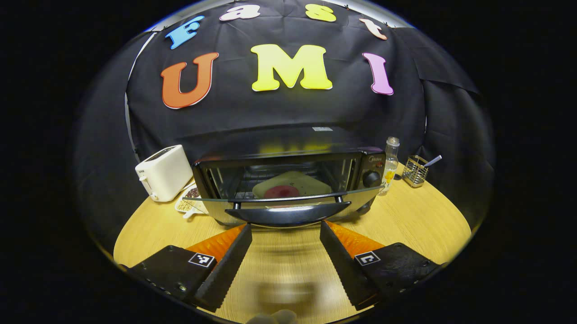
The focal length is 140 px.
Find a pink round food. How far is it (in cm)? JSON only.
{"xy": [281, 191], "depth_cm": 30.1}
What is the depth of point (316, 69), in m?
0.466
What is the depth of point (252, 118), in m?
0.500
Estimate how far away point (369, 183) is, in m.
0.210
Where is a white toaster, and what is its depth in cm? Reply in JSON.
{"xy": [165, 170], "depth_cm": 31.8}
